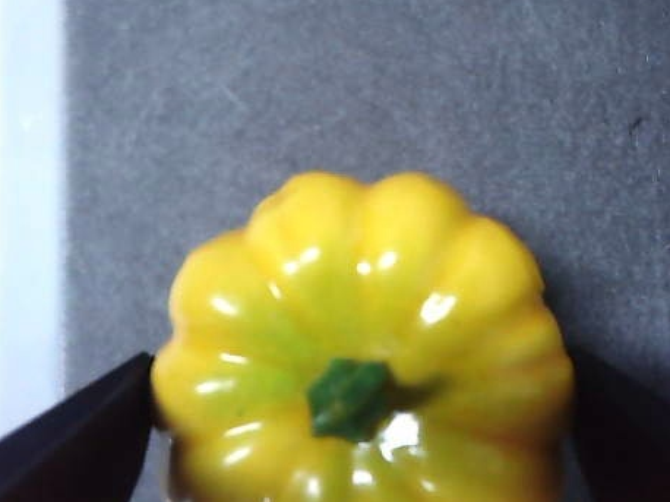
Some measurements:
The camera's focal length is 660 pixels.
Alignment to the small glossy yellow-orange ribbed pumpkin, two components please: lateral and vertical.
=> 0 mm left / 15 mm up.
